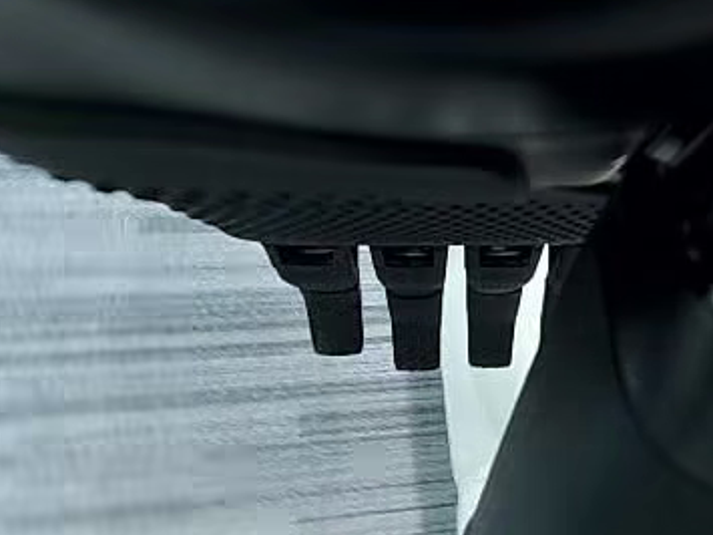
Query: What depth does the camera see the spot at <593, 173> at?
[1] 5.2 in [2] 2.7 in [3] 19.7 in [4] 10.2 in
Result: 2
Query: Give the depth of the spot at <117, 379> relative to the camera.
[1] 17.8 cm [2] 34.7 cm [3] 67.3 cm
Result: 3
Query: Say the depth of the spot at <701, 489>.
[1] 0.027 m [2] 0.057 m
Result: 2
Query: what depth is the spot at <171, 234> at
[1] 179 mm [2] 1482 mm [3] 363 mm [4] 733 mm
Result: 4
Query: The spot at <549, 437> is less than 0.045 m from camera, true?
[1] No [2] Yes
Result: 1
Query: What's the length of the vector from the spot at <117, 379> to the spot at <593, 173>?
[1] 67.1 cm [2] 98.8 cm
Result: 1
